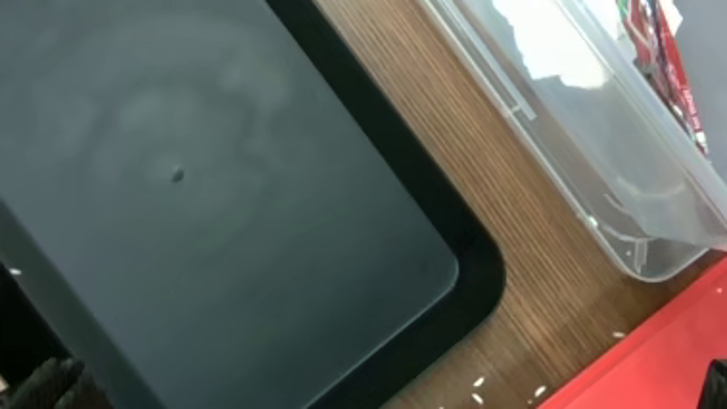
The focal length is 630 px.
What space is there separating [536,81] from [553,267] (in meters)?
0.10

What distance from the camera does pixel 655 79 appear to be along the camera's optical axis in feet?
0.90

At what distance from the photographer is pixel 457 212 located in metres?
0.31

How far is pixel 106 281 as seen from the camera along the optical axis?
0.950 ft

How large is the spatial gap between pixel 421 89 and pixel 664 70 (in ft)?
0.38

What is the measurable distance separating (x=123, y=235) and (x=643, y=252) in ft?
0.84

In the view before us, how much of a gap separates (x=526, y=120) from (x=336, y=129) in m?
0.10

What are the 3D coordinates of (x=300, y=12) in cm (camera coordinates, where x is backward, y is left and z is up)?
(-30.1, 3.0, 9.3)

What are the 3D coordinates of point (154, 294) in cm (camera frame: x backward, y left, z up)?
(-29.2, 9.4, -4.1)

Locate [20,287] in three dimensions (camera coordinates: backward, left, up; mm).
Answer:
(-284, 150, -36)

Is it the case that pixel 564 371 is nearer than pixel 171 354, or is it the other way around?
pixel 171 354

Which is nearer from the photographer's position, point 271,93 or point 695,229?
point 695,229

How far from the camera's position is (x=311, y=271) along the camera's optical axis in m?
0.30

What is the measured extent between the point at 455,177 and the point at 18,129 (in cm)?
20.4

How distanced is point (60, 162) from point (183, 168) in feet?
0.18

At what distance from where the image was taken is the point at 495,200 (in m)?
0.31

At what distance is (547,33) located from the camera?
0.957 ft

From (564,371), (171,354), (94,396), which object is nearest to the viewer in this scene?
(94,396)

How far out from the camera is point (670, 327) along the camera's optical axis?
32.1 centimetres

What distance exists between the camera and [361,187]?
30.4cm

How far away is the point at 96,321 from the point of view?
0.29 meters

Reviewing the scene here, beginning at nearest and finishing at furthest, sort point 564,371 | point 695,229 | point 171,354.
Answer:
1. point 695,229
2. point 171,354
3. point 564,371

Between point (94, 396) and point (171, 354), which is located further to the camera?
point (171, 354)
